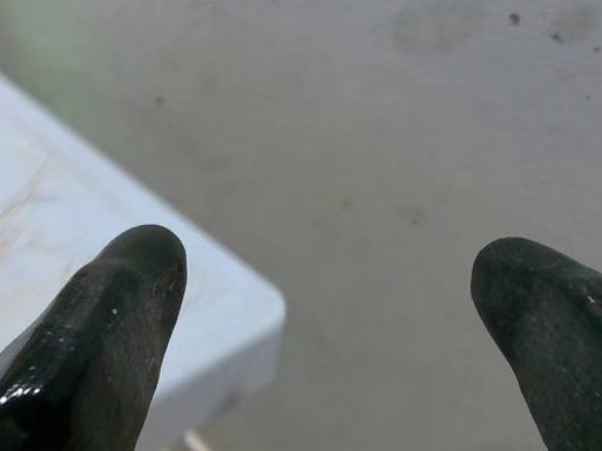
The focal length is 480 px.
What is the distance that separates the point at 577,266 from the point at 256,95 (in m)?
0.465

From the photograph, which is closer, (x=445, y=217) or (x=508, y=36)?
(x=508, y=36)

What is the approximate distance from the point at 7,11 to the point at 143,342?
3.363 feet

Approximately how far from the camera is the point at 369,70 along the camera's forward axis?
1.389 feet

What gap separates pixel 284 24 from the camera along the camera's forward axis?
0.464m

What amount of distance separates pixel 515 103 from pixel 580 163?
0.206 ft

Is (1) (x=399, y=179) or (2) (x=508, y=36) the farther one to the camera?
(1) (x=399, y=179)

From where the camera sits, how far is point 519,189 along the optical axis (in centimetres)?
37.3

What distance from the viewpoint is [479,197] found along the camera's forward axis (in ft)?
1.297

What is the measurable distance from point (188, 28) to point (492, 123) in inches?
14.41

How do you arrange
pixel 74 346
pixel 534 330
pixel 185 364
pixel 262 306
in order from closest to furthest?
pixel 74 346 → pixel 534 330 → pixel 185 364 → pixel 262 306

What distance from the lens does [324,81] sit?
45.5cm

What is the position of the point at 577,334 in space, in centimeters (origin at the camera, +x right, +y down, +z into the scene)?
(4.1, 1.6, 7.1)

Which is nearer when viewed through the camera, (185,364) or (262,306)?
(185,364)

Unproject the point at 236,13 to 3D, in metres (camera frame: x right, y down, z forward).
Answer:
(-0.068, -0.225, 0.498)

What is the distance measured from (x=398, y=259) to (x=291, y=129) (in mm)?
172

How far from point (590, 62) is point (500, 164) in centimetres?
9.3

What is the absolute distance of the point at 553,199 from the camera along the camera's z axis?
35.9 cm

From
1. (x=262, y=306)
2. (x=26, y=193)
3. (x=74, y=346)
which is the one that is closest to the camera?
(x=74, y=346)

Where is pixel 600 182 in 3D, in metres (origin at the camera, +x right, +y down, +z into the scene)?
(0.212, -0.031, 0.337)

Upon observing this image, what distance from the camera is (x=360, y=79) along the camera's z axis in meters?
0.431

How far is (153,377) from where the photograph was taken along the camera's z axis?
3.49 inches

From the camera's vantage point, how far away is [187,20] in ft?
1.798
